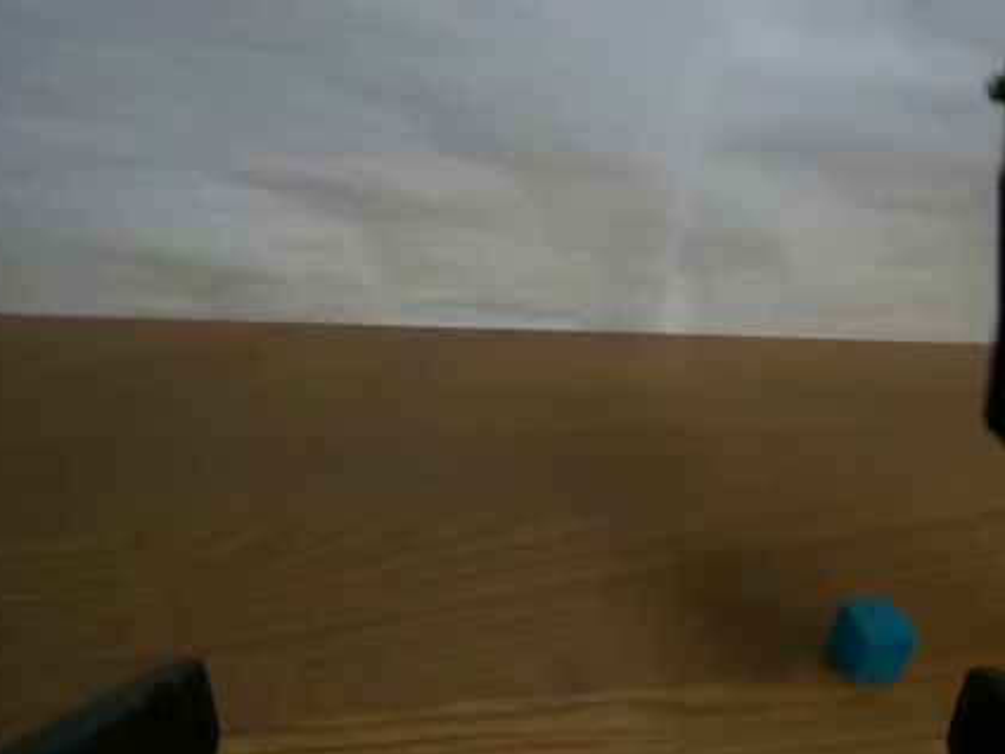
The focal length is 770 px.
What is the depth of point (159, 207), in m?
0.549
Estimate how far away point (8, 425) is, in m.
0.439
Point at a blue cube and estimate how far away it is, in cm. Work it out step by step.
Pixel: (871, 639)
Opposite edges: (828, 640), (916, 640)
Span in the image = 916 − 828 = 88 px
Physical span ≈ 3.9 cm
Distance = focal length × physical span ÷ span in the image = 770 × 3.9 ÷ 88 = 34.1 cm
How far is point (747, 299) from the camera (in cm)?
68.8
